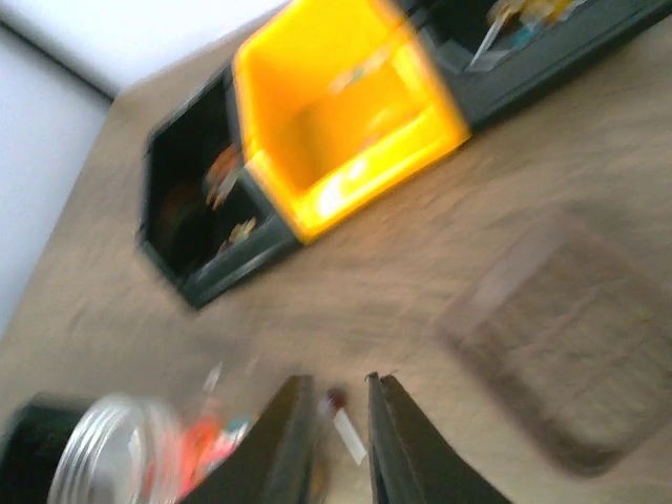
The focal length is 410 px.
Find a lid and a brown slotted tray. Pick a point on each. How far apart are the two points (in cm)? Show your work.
Lid: pixel (120, 459), depth: about 21.2 cm
Brown slotted tray: pixel (563, 328), depth: about 19.9 cm
Offset across the image: about 23.5 cm
Depth offset = 21.2 - 19.9 = 1.3 cm
Distance = sqrt(offset across the image^2 + depth offset^2) = sqrt(23.5^2 + 1.3^2) = 23.5 cm
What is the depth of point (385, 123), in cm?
32.0
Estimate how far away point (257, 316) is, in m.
0.322
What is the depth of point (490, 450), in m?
0.196
